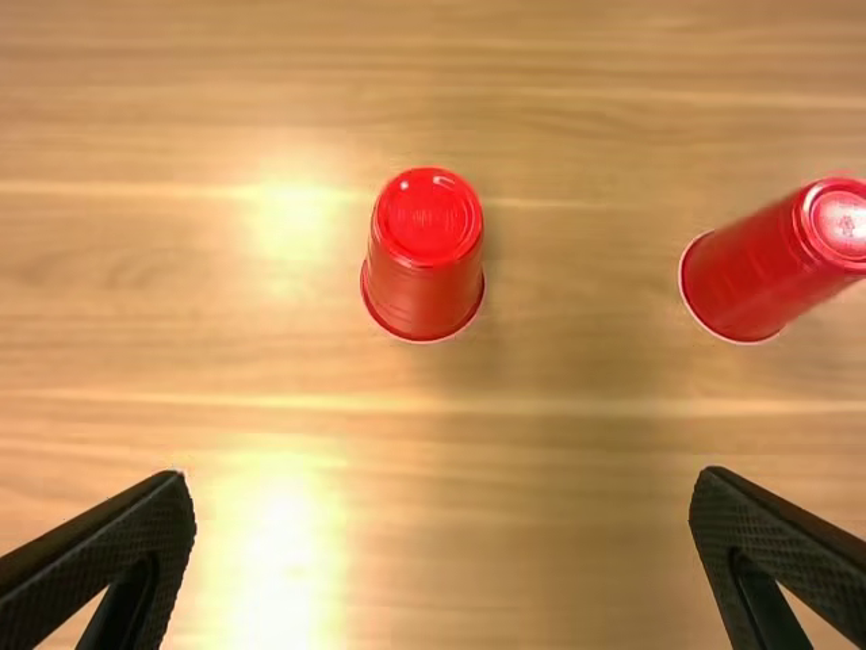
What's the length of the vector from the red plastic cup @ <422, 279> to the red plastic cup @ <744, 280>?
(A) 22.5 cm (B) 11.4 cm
A
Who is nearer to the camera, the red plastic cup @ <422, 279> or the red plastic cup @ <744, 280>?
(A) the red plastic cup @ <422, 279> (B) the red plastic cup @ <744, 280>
A
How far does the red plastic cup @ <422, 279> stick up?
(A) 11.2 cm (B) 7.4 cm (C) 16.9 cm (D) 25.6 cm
A
